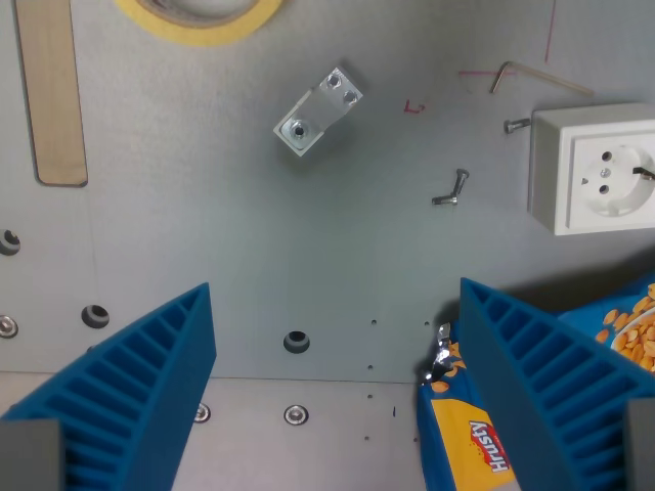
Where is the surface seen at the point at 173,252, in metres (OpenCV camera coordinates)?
(-0.103, 0.000, 0.406)

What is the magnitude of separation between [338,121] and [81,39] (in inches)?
6.00

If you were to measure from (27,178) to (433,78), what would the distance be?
255 mm

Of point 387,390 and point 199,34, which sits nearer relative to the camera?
point 199,34

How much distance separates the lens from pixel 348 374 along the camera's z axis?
0.441m

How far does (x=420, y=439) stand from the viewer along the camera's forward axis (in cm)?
46.0

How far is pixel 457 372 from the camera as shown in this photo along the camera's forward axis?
39.7 cm

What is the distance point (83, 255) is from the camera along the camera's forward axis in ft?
1.334

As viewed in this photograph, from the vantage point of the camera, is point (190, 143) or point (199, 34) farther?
point (190, 143)

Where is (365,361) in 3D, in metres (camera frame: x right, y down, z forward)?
(0.025, 0.078, 0.437)

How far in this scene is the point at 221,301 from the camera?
1.378ft

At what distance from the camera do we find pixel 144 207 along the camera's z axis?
394 millimetres

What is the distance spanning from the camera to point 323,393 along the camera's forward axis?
0.446 m

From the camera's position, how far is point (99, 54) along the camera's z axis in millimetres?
356

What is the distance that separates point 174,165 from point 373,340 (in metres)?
0.177

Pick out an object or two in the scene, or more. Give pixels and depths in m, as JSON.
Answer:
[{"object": "metal block", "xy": [318, 109], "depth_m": 0.346}, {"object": "grey metal table", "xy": [307, 256], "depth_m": 0.407}]

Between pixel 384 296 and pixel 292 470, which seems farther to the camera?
pixel 292 470

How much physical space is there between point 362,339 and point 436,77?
18.1cm
